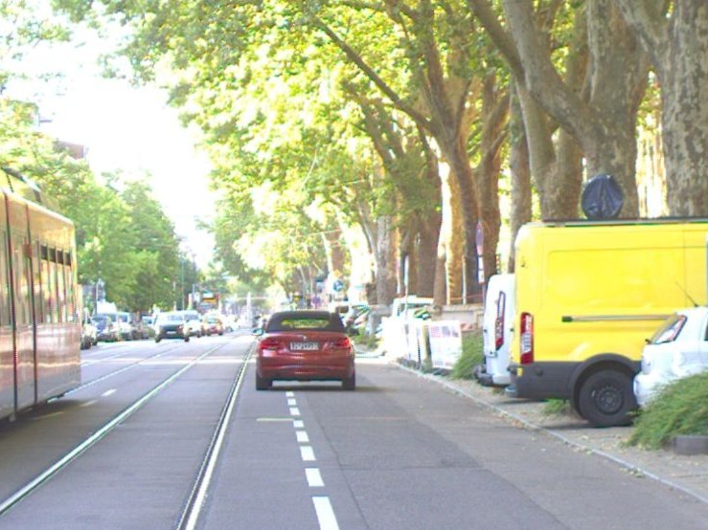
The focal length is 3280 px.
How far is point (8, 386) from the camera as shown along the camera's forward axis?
34647 mm

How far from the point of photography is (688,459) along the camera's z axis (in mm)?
30864

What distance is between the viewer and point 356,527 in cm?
2195

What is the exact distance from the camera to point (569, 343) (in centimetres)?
3981
